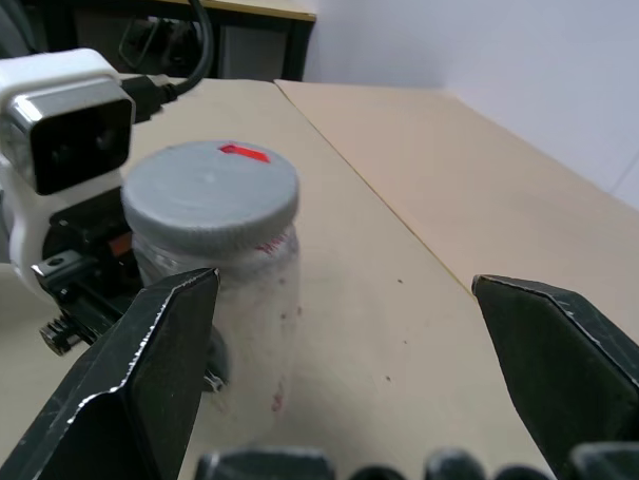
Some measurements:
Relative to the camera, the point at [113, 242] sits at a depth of 17.0 centimetres.
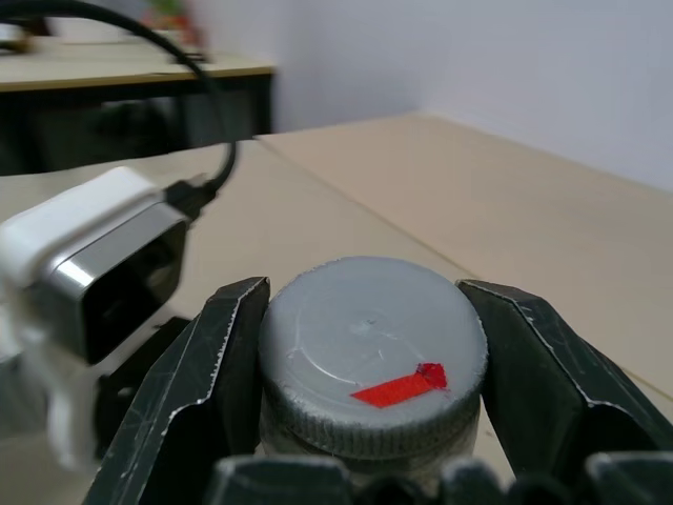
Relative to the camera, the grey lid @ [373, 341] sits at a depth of 8.0 centimetres.
